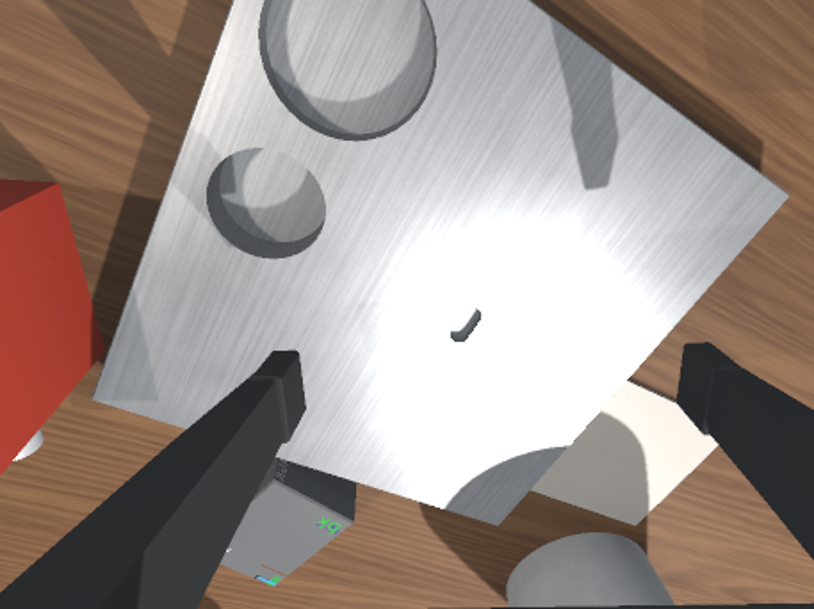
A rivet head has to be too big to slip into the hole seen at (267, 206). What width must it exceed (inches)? 1.4 in
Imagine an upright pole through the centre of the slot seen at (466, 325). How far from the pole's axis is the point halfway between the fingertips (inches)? 0.4 in
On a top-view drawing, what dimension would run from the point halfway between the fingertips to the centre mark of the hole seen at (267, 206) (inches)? 2.9 in
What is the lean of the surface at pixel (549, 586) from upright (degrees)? 5°
